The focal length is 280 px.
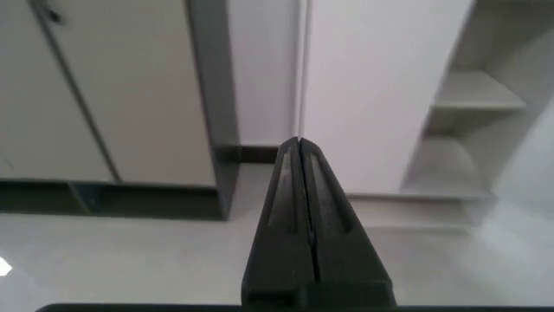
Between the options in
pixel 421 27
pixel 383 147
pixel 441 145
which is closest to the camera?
pixel 421 27

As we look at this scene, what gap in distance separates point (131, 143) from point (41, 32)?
19.6 cm

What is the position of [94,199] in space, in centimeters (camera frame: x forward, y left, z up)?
(62.2, 40.0, -8.6)

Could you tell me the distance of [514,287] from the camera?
1.687ft

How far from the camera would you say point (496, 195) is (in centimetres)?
51.9

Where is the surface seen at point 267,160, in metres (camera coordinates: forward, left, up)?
(0.773, 0.022, 0.000)

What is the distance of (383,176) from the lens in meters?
0.514

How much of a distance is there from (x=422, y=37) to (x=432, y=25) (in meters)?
0.017

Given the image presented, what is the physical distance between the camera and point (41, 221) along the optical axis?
624 millimetres

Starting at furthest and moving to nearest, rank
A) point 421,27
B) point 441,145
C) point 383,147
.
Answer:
point 441,145 → point 383,147 → point 421,27

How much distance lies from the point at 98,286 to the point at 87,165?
22.3 cm

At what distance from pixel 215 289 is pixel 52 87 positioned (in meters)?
0.429

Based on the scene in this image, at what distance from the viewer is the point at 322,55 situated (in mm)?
393

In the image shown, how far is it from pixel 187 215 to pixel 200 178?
0.131 metres

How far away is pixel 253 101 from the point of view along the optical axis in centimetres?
67.2

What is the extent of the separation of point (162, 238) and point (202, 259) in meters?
0.105

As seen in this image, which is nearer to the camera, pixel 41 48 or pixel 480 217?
pixel 41 48

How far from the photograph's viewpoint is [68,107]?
46.1 cm

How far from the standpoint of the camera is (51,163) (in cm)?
53.7

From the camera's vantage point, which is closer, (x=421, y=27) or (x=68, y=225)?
(x=421, y=27)

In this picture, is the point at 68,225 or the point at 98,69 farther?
the point at 68,225

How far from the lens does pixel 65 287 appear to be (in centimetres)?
51.2

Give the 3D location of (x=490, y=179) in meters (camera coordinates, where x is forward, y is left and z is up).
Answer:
(0.527, -0.403, -0.036)
